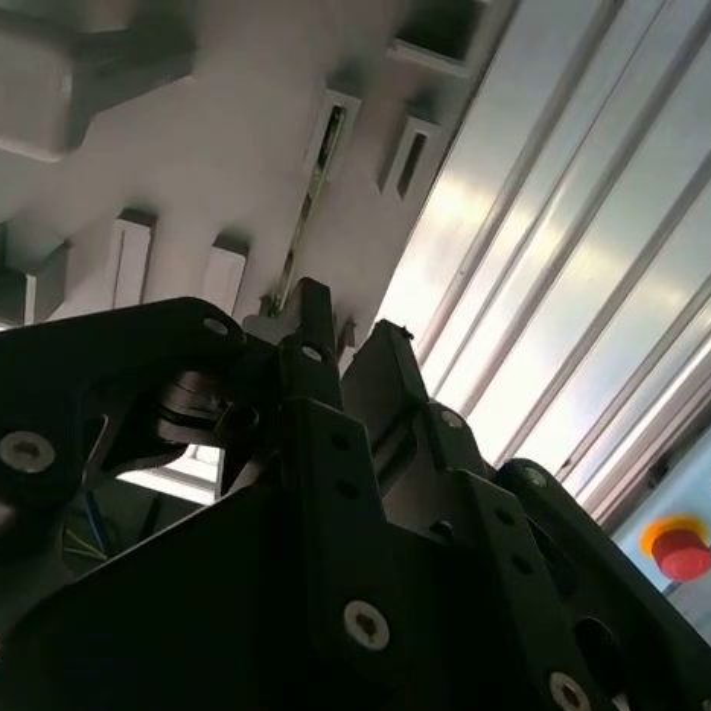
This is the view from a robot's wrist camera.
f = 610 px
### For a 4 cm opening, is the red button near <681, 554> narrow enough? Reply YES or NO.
YES.

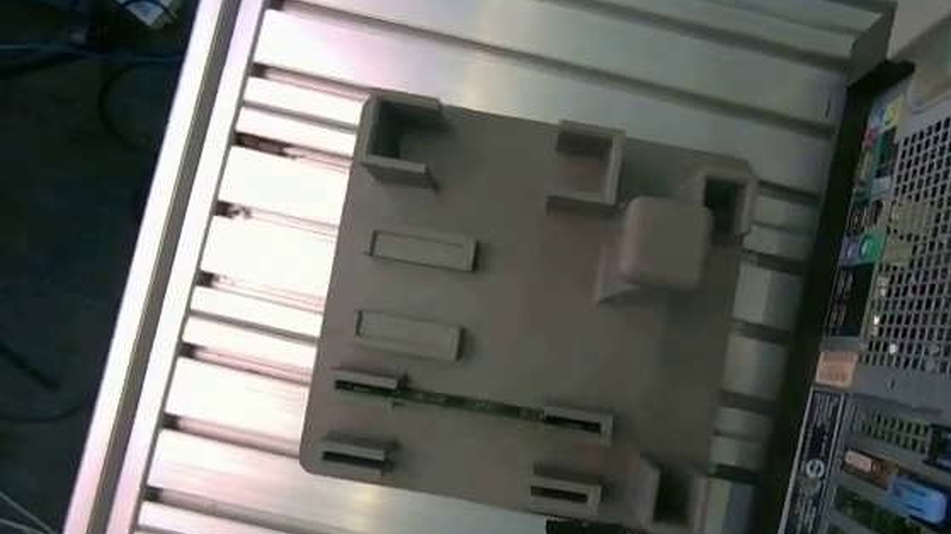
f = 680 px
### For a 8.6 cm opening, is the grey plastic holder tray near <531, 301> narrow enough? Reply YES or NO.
NO.

